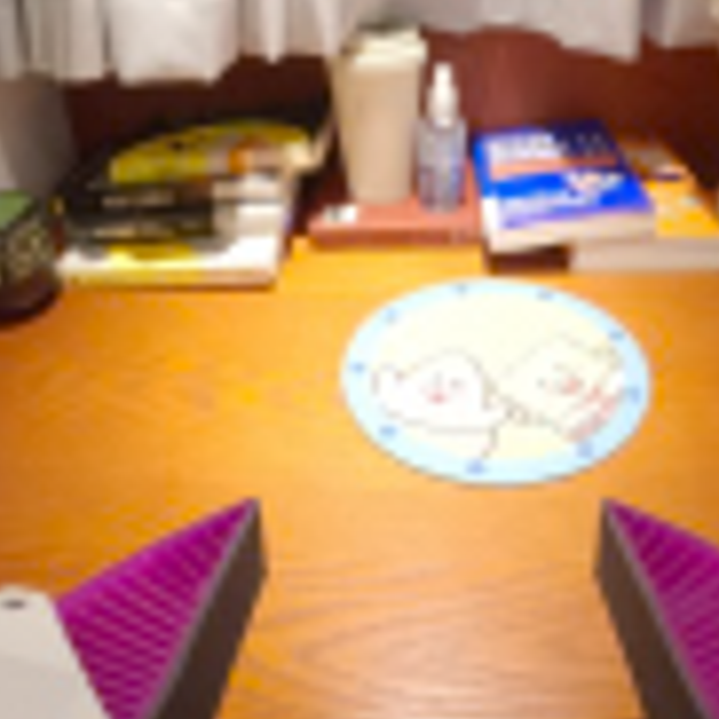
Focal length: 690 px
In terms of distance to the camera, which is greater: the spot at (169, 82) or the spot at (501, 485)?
The spot at (169, 82).

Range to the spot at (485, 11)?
About 60.6 centimeters.

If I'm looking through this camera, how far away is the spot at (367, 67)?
About 55.1 centimeters.

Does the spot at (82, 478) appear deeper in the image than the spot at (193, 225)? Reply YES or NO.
NO.

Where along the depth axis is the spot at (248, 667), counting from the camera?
About 33.1 centimeters.

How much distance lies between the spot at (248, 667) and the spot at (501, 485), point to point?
About 18.5 centimeters.

